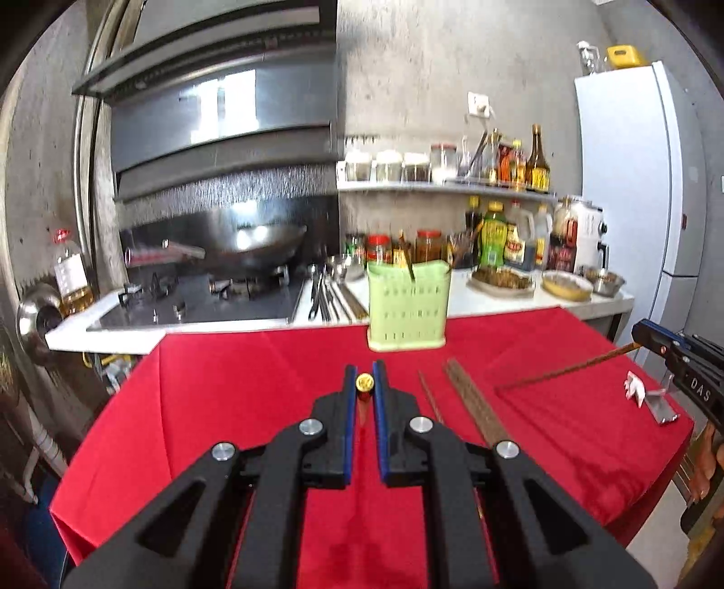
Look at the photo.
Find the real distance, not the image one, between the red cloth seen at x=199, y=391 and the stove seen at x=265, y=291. 41 cm
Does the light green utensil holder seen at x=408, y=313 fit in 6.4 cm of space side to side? No
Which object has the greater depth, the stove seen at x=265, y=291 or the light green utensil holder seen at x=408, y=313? The stove
